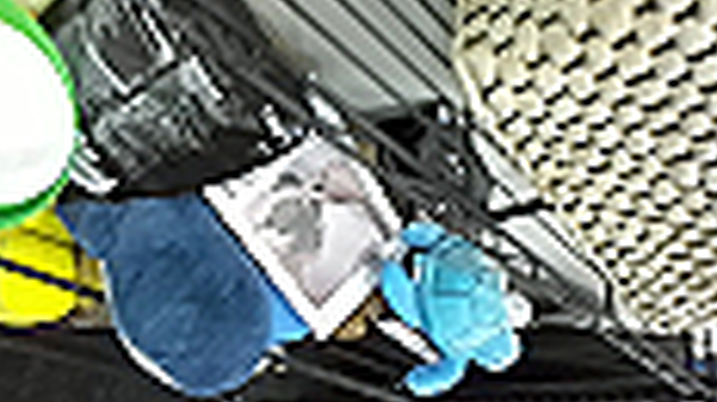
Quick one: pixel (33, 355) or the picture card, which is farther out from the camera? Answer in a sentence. In this photo, of the picture card and pixel (33, 355), the more distant one is pixel (33, 355).
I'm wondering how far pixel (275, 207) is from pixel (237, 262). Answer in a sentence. A straight line from pixel (237, 262) to pixel (275, 207) would be 8.2cm long.
